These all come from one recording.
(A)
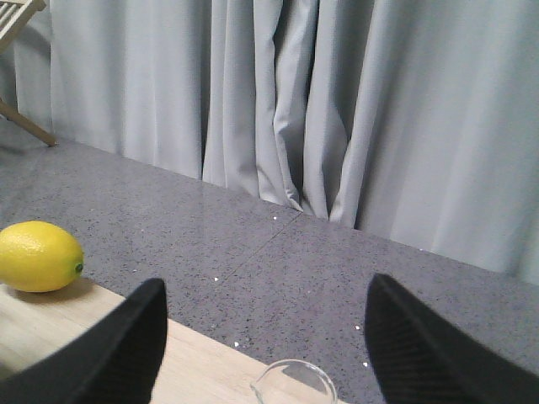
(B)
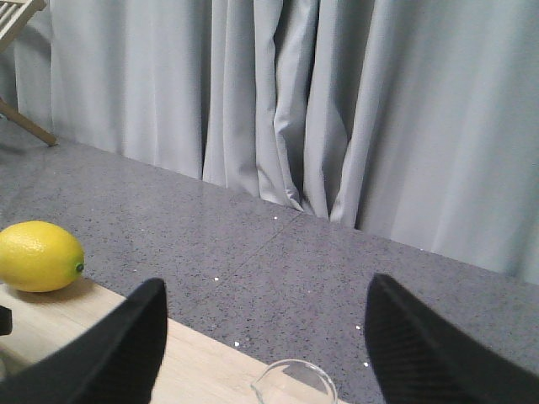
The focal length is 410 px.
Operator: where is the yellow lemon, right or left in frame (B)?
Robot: left
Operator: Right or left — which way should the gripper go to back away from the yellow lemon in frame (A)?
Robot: right
